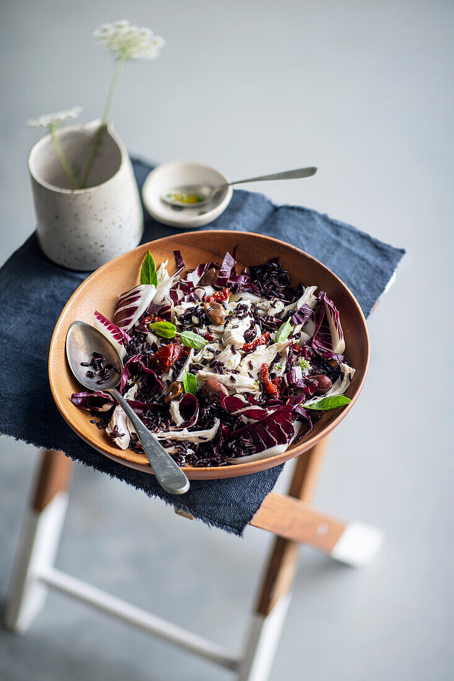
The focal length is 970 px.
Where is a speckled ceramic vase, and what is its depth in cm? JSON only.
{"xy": [87, 208], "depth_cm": 90.6}
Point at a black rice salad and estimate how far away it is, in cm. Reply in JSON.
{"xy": [220, 361], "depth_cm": 83.4}
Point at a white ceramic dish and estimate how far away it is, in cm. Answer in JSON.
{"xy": [180, 179], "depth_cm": 102.0}
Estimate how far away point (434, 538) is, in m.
1.23
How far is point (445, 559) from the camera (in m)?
1.22
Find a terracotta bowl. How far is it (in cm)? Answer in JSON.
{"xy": [194, 254], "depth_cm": 92.8}
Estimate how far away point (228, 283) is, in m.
0.90
